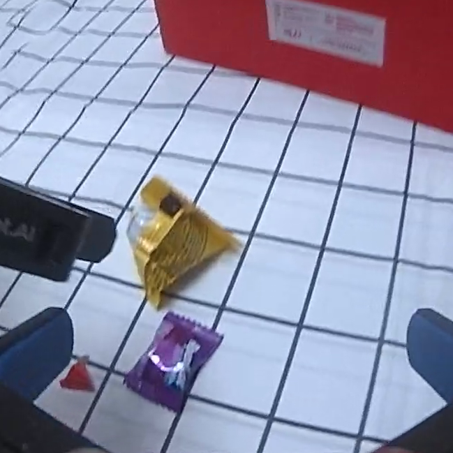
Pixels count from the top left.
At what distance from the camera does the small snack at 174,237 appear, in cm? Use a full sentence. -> Relative to the camera, the small snack at 174,237 sits at a depth of 23.9 cm.
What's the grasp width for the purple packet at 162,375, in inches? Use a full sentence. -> Edge to edge, the purple packet at 162,375 spans 0.9 in.
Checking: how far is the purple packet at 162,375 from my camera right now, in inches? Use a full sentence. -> The estimated depth of the purple packet at 162,375 from the camera is 8.3 in.
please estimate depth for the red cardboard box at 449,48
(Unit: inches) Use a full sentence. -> The red cardboard box at 449,48 sits 10.8 in from the camera.
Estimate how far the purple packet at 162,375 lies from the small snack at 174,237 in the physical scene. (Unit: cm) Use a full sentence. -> The Euclidean distance from the small snack at 174,237 to the purple packet at 162,375 measures 6.4 cm.
